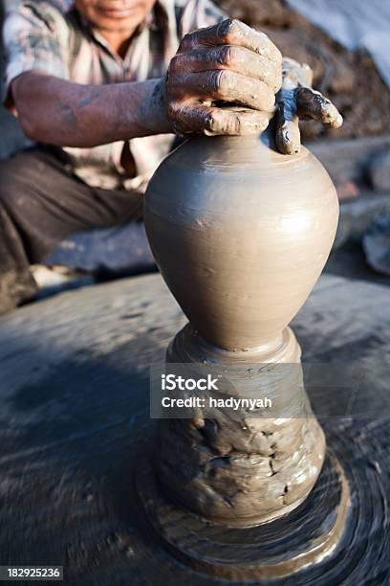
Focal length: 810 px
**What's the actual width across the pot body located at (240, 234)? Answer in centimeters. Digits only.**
17.8

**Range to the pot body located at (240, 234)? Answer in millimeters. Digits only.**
665

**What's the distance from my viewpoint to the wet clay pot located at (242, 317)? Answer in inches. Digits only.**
27.9

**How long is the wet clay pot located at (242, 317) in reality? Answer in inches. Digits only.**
13.1

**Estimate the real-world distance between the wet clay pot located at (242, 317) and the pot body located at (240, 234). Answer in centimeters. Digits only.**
8.2

